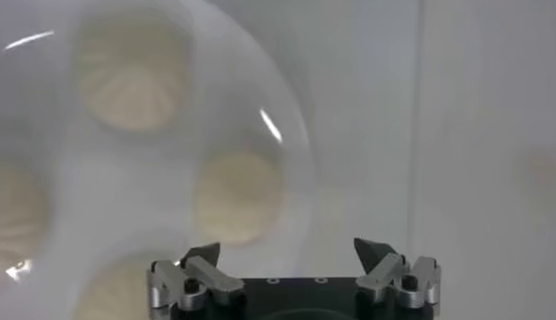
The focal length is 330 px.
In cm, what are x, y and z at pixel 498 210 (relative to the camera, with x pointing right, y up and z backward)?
(22.2, -5.1, -33.2)

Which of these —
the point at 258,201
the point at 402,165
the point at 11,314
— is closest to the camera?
the point at 11,314

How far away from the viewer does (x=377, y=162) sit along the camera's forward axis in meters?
0.381

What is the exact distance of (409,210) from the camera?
1.263 feet

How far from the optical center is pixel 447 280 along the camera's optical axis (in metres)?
0.356

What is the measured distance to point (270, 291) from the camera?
0.152 m

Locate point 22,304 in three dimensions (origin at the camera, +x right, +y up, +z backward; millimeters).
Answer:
(-180, -102, -225)

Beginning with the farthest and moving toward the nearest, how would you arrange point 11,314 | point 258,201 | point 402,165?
point 402,165 → point 258,201 → point 11,314

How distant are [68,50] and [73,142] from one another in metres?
0.066

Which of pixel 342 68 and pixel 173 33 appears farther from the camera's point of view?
pixel 342 68

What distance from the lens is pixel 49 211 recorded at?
23.4 cm

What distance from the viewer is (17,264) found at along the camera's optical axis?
0.224 m

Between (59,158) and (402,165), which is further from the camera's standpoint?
(402,165)

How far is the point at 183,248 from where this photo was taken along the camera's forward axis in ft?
0.939

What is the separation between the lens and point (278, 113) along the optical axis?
0.321 metres

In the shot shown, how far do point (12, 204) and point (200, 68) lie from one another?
0.172 metres

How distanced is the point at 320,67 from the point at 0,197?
0.987 feet

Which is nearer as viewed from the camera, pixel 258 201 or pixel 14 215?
pixel 14 215

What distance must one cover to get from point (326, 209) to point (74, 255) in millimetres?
240

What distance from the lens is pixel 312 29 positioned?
1.168 feet

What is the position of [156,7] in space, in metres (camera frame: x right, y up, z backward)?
(-0.099, 0.124, -0.270)

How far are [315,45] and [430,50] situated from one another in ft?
0.462

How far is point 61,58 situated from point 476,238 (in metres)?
0.407
